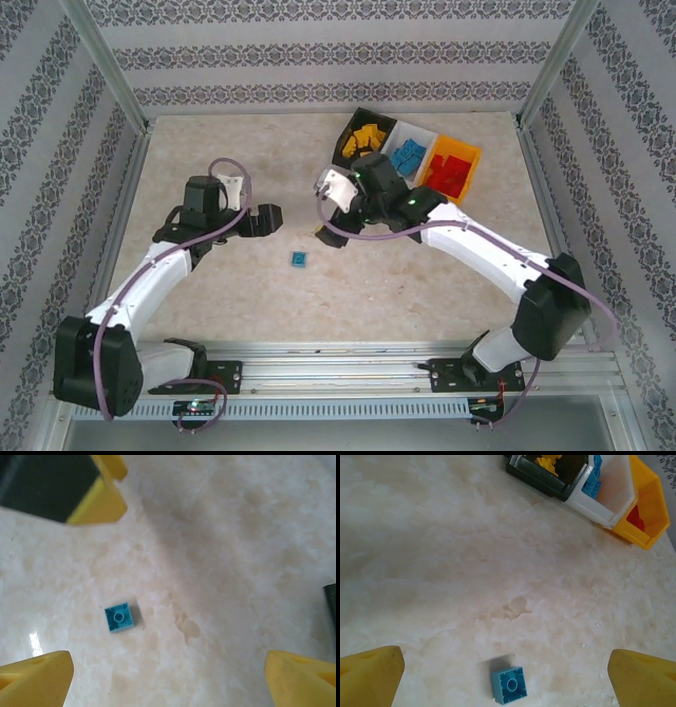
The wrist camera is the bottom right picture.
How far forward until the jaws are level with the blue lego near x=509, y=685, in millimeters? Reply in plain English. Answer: Moving straight along its axis, the tool tip reaches the level of the blue lego near x=509, y=685 after 85 millimeters.
